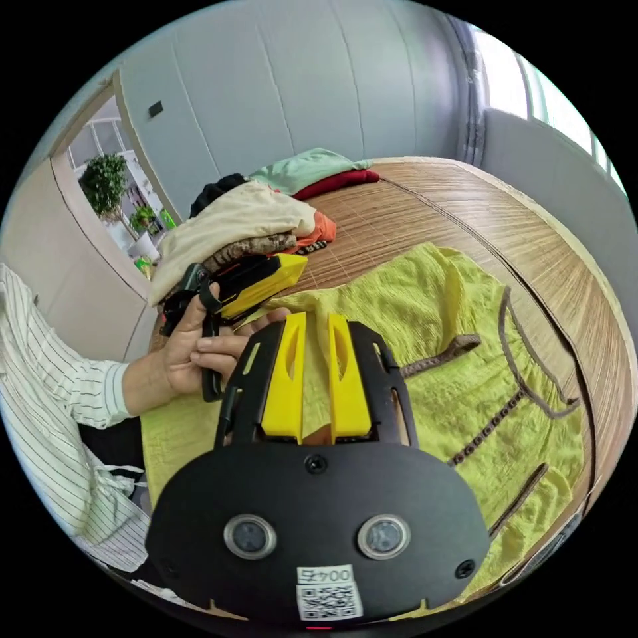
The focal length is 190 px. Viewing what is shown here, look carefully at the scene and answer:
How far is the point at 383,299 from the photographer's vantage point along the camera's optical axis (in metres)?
0.270

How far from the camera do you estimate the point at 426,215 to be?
1.279 feet

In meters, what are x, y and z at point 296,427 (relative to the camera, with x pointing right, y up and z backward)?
(-0.009, -0.037, -0.060)

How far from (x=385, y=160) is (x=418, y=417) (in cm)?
108.5

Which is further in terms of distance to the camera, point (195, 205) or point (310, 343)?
point (195, 205)

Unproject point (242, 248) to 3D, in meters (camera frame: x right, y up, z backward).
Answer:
(-0.142, 0.134, -0.303)

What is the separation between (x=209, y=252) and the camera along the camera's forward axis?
29.7cm

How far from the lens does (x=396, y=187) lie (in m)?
0.507

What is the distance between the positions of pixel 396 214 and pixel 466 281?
0.860 feet

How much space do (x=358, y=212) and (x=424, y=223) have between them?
0.577 ft

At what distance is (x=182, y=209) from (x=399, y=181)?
1.569 meters

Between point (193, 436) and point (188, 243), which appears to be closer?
point (193, 436)

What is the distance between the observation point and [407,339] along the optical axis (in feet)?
0.761

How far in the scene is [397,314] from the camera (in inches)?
10.02

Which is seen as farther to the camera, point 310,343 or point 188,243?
point 188,243

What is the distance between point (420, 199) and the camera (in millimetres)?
441

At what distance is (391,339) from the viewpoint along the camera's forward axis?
0.236 m

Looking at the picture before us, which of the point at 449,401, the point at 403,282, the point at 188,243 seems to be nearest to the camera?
the point at 449,401

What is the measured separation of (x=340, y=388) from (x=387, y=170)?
930 millimetres

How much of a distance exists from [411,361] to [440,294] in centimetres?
12.3

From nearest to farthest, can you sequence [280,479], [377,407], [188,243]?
[280,479], [377,407], [188,243]

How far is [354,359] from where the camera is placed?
0.085 meters

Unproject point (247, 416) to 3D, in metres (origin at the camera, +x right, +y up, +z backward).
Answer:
(-0.027, -0.035, -0.061)
